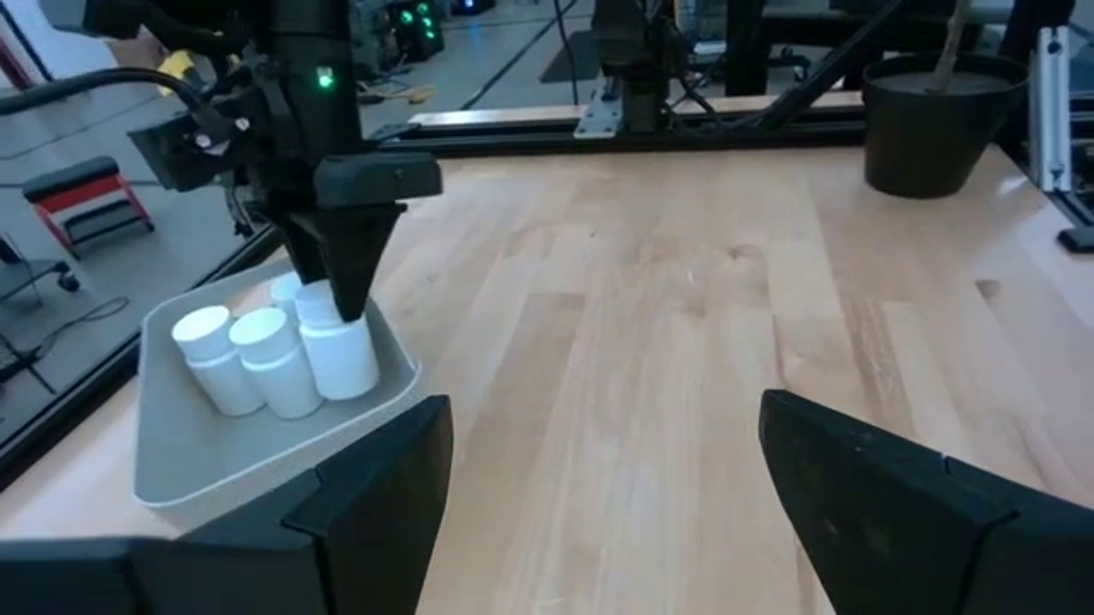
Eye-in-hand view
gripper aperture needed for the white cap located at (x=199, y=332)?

That'd be about 35 mm.

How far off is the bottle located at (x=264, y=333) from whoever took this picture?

Maybe 344 mm.

